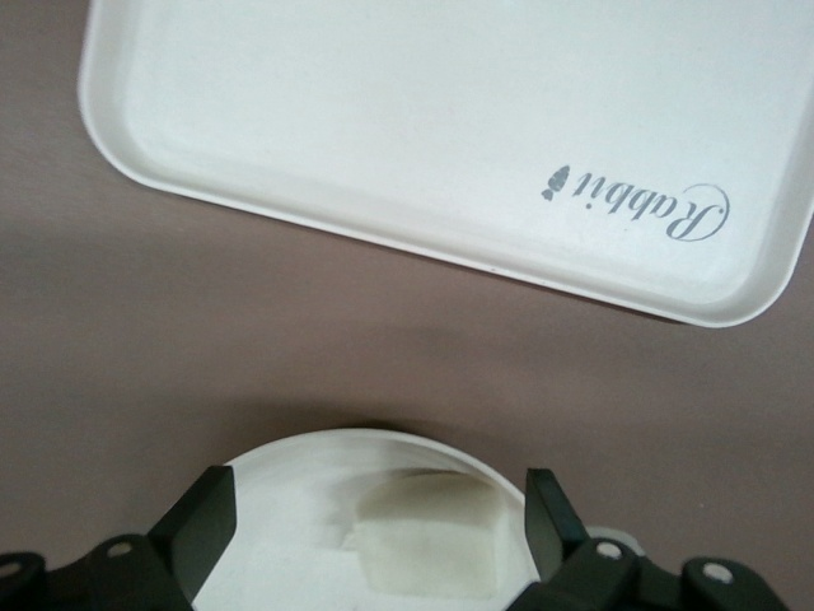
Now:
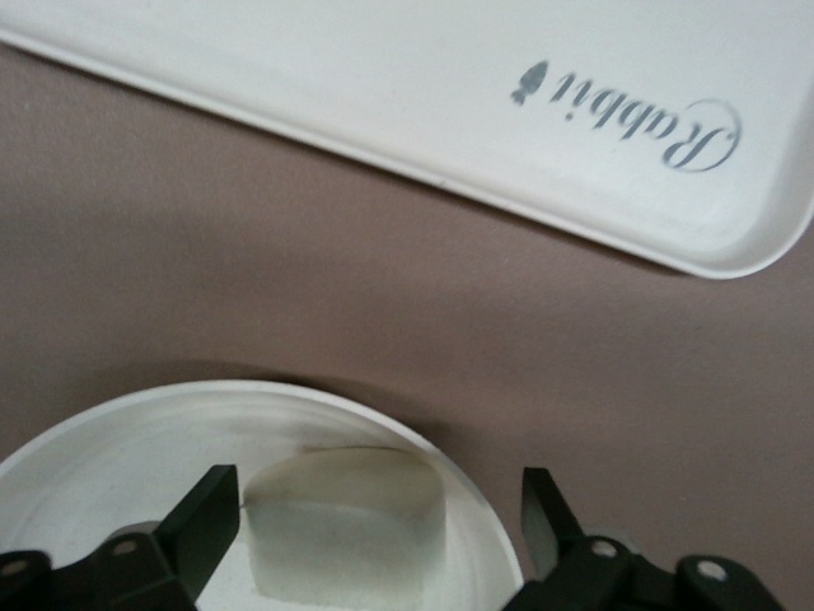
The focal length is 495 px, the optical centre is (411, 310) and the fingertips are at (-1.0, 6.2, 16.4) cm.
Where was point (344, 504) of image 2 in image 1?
[432, 519]
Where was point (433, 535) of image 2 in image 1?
[499, 540]
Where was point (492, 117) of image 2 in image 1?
[528, 212]
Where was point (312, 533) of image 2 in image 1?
[410, 542]
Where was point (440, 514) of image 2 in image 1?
[503, 524]
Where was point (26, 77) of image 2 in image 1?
[180, 212]
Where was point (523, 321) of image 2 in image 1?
[559, 367]
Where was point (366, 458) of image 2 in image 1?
[445, 482]
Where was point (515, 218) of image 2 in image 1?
[549, 289]
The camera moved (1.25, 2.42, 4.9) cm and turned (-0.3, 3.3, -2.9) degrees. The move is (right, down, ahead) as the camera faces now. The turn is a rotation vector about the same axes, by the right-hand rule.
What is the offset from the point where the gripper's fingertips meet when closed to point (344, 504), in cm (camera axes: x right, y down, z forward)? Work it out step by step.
In image 1: (432, 519)
Lens distortion: small
Corrected for the turn = (432, 519) rotated by (0.3, -3.3, 2.9) degrees = (393, 516)
Parallax in x = 393 - 344 = 49 px
Pixels from centre = 393 - 411 = -18 px
Depth = (focal length * move right - pixels from centre * move ahead) / parallax = (495 * 1.25 - (-18) * 4.9) / 49 = (618.75 - (-88.2)) / 49 = 706.95 / 49 = 14.4 cm
Right of the camera = (x - centre x) * depth / focal length = (344 - 411) * 14.4 / 495 = -1.9 cm
Down from the camera = (y - centre y) * depth / focal length = (504 - 310) * 14.4 / 495 = 5.6 cm
Offset = (right, down, depth) - fingertips = (-1.9, 5.6, 14.4) - (-1.0, 6.2, 16.4) = (-0.9, -0.6, -2.0) cm
Between the fingers? yes
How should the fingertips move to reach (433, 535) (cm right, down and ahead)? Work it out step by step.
In image 1: (499, 540)
Lens distortion: small
Corrected for the turn = (499, 540) rotated by (0.3, -3.3, 2.9) degrees = (458, 538)
Parallax in x = 458 - 433 = 25 px
Pixels from centre = 458 - 411 = 47 px
Depth = (focal length * move right - pixels from centre * move ahead) / parallax = (495 * 1.25 - 47 * 4.9) / 25 = (618.75 - 230.3) / 25 = 388.45 / 25 = 15.5 cm
Right of the camera = (x - centre x) * depth / focal length = (433 - 411) * 15.5 / 495 = 0.7 cm
Down from the camera = (y - centre y) * depth / focal length = (535 - 310) * 15.5 / 495 = 7.0 cm
Offset = (right, down, depth) - fingertips = (0.7, 7.0, 15.5) - (-1.0, 6.2, 16.4) = (1.7, 0.8, -0.9) cm
Between the fingers? yes
